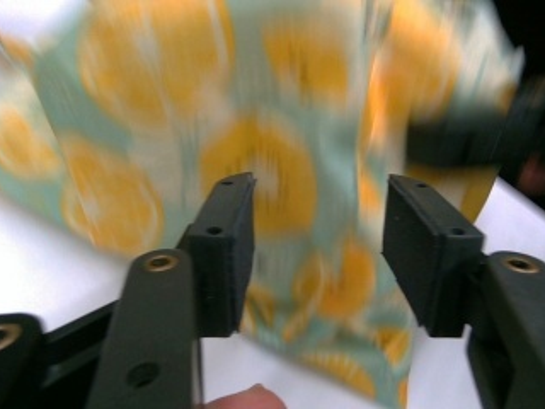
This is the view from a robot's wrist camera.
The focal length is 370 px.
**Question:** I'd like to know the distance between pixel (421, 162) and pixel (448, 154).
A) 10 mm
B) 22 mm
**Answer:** A

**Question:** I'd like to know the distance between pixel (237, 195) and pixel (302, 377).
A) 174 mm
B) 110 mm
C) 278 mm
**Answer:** B

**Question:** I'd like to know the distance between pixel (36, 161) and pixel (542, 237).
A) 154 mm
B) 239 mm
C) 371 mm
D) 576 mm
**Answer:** C

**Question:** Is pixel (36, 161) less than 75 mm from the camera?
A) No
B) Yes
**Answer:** A

